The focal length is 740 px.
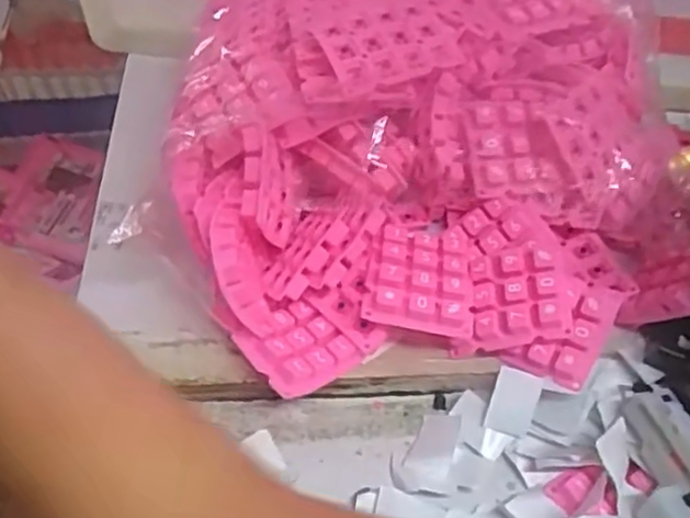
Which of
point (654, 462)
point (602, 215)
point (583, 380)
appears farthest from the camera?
point (602, 215)

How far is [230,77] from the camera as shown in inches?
14.08

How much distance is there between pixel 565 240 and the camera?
1.239 ft

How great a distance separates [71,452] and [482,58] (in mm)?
279

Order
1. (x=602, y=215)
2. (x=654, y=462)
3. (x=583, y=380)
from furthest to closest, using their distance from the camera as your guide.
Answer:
(x=602, y=215) → (x=583, y=380) → (x=654, y=462)

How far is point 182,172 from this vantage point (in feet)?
1.130

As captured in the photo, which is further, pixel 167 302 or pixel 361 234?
pixel 167 302

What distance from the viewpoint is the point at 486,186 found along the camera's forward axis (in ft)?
1.199

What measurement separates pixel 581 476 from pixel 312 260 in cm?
15.2

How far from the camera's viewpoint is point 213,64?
0.369 metres

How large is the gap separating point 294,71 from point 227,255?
0.095 meters

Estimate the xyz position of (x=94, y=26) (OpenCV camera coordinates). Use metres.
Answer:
(-0.156, -0.145, 0.475)

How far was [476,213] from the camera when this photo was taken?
375 mm

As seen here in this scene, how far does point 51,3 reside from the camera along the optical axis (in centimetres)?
109.7

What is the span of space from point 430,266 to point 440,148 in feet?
0.189

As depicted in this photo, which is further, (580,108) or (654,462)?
(580,108)

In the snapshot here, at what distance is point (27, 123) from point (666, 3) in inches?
43.74

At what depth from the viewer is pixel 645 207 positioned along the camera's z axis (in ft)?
1.243

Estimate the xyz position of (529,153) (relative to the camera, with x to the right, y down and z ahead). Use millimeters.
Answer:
(91, -52, 363)

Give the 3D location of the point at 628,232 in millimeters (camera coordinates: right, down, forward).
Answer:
(150, -14, 385)

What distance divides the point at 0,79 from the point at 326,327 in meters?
1.067

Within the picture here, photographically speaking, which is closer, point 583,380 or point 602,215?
point 583,380

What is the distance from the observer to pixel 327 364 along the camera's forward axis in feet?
1.103
